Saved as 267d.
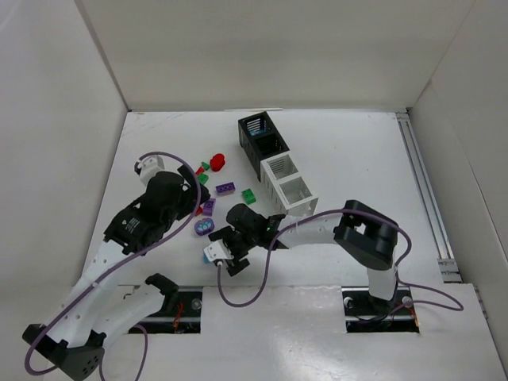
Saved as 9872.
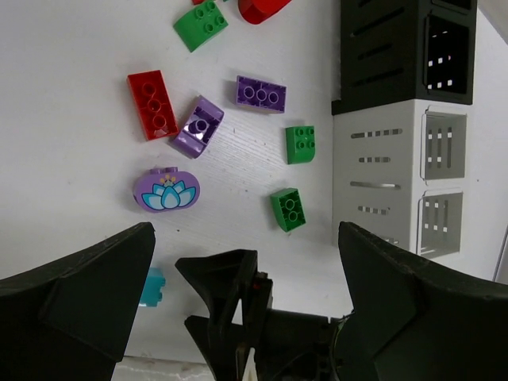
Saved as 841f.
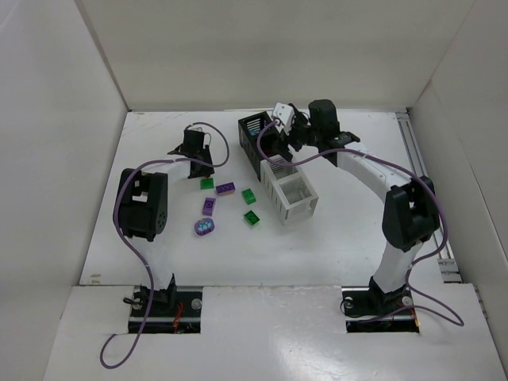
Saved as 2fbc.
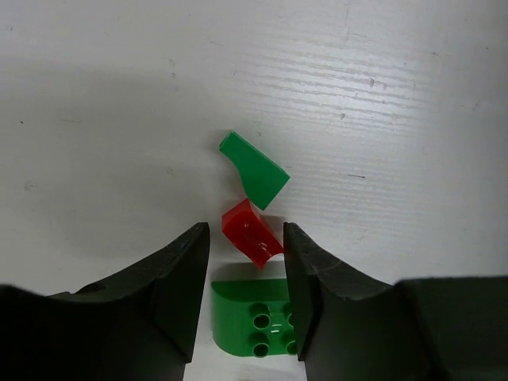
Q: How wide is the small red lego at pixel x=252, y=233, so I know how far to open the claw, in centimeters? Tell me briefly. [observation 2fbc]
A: About 1.7 centimetres.
